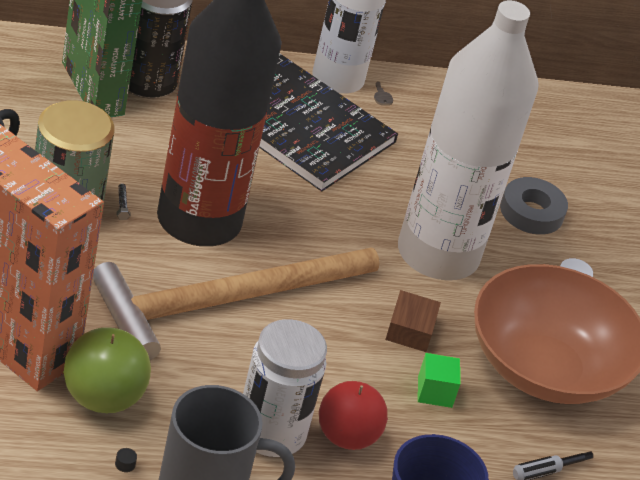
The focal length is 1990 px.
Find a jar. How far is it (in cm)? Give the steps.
Position in the image: (286, 380)
Opposite edges: (267, 438), (299, 321)
Size in the image = sqrt((299 - 267)^2 + (438 - 321)^2) = 121 px
Actual size: about 11.0 cm
Depth = focal length * actual size / size in the image = 1990 * 11.0 / 121 = 180.9 cm
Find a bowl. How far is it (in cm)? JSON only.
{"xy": [558, 333], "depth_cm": 198.8}
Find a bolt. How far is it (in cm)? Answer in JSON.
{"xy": [123, 209], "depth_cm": 199.1}
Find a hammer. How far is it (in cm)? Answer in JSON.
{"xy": [218, 290], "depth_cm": 191.6}
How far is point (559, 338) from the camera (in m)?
1.98
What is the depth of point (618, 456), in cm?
188.7
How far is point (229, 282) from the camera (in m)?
1.92
